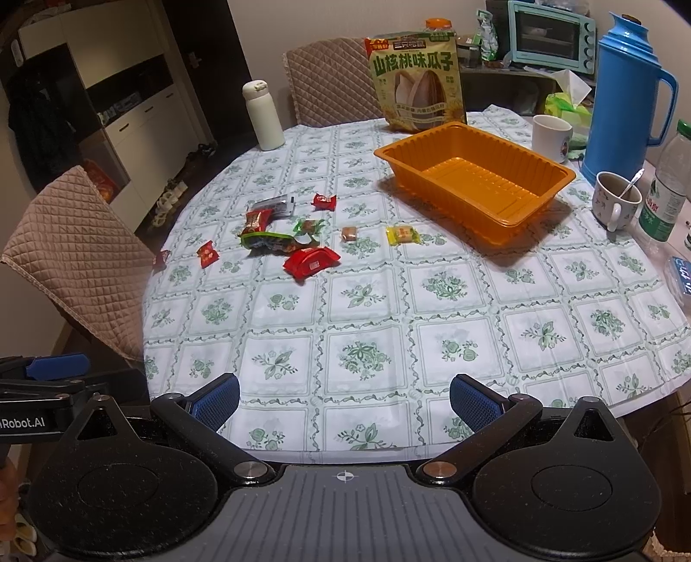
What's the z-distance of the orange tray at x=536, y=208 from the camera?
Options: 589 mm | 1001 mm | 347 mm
347 mm
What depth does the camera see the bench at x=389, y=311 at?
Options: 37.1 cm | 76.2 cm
37.1 cm
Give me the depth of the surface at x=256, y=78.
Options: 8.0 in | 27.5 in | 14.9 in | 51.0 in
51.0 in
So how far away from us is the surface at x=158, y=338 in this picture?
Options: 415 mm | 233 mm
415 mm
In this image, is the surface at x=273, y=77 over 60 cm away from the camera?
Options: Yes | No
Yes
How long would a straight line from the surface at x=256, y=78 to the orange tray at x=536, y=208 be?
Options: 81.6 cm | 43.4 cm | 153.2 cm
153.2 cm
